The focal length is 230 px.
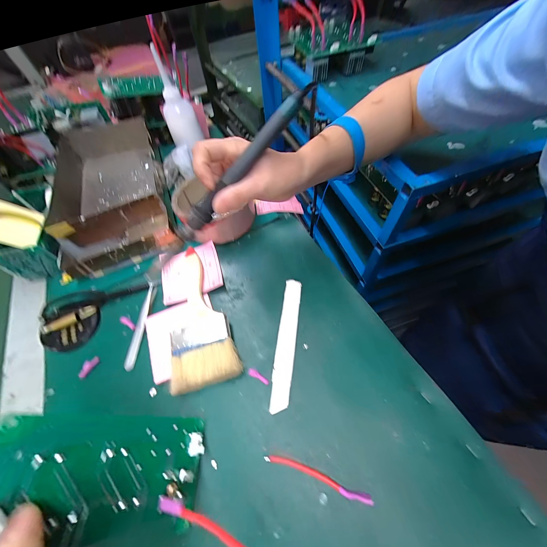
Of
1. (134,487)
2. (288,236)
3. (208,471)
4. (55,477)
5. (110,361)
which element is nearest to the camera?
(55,477)

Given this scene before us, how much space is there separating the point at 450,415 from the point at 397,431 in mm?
58

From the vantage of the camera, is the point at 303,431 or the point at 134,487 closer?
the point at 134,487

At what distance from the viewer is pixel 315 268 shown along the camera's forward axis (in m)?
0.335

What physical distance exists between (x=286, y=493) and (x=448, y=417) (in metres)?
0.175

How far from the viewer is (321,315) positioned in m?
0.298

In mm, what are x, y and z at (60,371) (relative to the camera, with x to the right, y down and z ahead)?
(-261, 120, 282)

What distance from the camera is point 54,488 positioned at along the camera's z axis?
13.6 cm

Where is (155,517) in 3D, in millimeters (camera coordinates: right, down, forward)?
(-91, 188, 178)

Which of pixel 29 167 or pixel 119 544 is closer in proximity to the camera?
pixel 119 544

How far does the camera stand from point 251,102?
0.807 metres

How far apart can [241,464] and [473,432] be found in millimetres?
228

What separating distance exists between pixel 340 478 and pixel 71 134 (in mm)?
707

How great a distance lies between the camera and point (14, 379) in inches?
11.14

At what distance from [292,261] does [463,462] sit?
0.276m

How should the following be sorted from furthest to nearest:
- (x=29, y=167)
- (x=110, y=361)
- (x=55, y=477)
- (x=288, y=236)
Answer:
(x=29, y=167) > (x=288, y=236) > (x=110, y=361) > (x=55, y=477)

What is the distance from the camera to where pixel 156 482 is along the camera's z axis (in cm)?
18.6

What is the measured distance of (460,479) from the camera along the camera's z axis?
207 mm

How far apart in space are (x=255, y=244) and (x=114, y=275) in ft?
0.716

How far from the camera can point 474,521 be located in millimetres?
194

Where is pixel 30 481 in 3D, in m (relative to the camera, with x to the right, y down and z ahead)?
(-0.135, 0.116, 0.128)

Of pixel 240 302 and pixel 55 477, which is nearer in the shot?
pixel 55 477

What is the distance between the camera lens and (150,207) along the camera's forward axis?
0.349 metres
